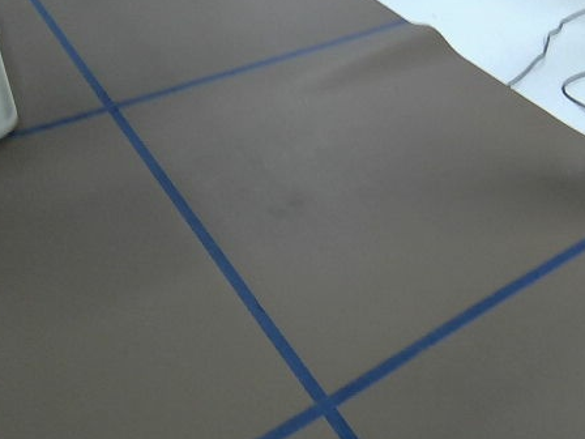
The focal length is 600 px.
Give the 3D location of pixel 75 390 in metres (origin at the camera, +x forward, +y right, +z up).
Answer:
(0.411, -0.144, -0.113)

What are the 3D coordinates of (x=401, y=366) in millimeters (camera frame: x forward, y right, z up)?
(420, 77, -104)

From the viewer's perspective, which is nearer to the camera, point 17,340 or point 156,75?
point 17,340

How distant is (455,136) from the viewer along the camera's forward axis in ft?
2.011

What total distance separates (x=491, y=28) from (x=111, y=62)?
63.5 cm

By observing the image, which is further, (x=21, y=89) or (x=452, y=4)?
(x=452, y=4)

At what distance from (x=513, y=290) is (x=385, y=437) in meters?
0.166

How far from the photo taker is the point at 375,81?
0.688 meters

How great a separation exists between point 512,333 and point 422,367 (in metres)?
0.078

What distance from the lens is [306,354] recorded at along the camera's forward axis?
42.9cm

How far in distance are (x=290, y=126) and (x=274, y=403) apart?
31.2cm

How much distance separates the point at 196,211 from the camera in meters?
0.535

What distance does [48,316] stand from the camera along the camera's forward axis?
454 mm

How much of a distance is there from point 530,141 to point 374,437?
0.369 meters

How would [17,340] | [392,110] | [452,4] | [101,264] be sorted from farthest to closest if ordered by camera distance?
[452,4], [392,110], [101,264], [17,340]

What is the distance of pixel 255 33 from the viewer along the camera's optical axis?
76.4 cm

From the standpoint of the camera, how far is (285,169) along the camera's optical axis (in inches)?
22.64

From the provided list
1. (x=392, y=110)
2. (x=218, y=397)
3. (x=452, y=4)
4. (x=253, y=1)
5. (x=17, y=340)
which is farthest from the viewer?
(x=452, y=4)

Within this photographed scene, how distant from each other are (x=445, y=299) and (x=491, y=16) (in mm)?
748

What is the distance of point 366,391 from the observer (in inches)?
16.00

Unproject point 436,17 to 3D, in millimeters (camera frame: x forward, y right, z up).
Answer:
(1032, 249, 348)

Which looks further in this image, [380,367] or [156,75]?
[156,75]

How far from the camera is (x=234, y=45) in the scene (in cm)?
74.3
